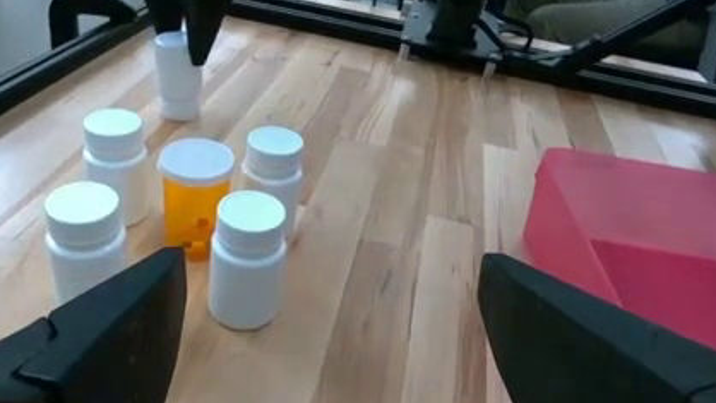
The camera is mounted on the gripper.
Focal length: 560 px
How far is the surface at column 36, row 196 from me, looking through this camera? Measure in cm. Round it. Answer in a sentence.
The depth of the surface at column 36, row 196 is 36 cm.
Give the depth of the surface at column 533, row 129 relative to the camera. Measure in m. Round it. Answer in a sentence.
The surface at column 533, row 129 lies at roughly 0.60 m from the camera.
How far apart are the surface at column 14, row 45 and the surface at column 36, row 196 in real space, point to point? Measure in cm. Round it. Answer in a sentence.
The segment joining the surface at column 14, row 45 and the surface at column 36, row 196 has a length of 273 cm.
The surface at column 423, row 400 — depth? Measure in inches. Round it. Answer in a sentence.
Seen from the camera, the surface at column 423, row 400 lies at a depth of 12 in.
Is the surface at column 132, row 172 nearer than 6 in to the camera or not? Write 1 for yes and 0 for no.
0
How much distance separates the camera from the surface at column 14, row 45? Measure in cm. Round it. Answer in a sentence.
The depth of the surface at column 14, row 45 is 253 cm.
